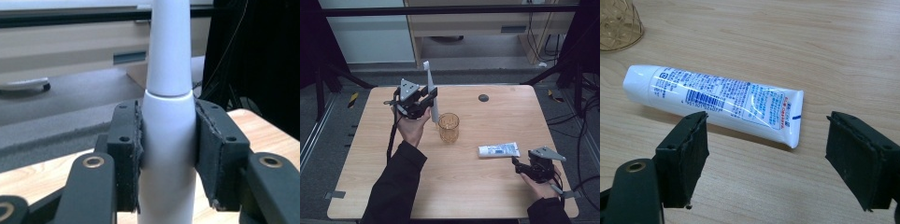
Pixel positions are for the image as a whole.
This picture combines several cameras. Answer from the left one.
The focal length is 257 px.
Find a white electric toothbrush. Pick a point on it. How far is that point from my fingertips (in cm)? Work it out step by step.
Where the fingertips would meet: pixel (161, 124), depth ≈ 11.4 cm
White electric toothbrush: pixel (167, 54), depth ≈ 8.8 cm
Forward = object depth - fingertip depth = 8.8 - 11.4 = -2.6 cm
Right of the fingertips ≈ 0.0 cm
Down from the fingertips ≈ -2.6 cm
Straight-line distance = sqrt(forward^2 + right^2 + down^2) = sqrt((-2.6)^2 + 0.0^2 + (-2.6)^2) = 3.7 cm
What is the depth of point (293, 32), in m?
1.112
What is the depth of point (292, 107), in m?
1.178
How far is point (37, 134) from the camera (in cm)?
138.1
